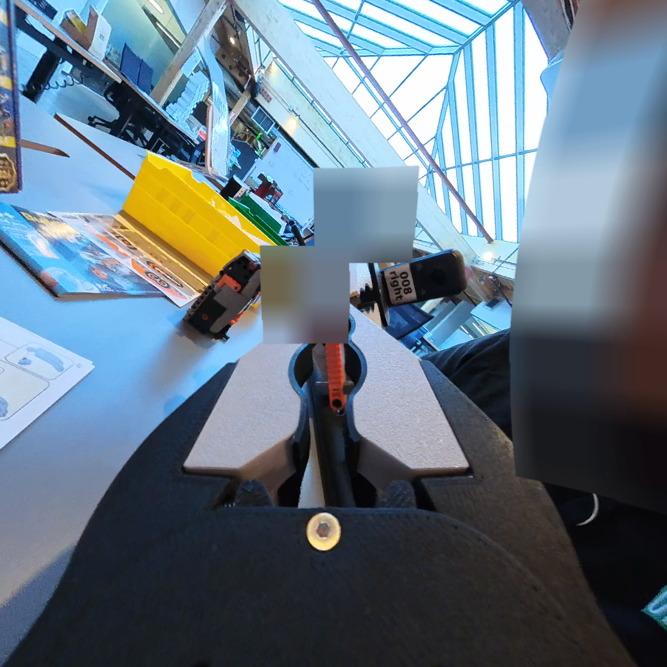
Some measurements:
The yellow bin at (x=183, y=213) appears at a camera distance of 47cm.
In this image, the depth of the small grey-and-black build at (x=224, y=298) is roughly 34cm.
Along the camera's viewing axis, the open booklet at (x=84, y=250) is 30cm out.
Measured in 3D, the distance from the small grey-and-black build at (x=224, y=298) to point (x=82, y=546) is 31cm.
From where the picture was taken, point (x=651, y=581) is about 19cm away.
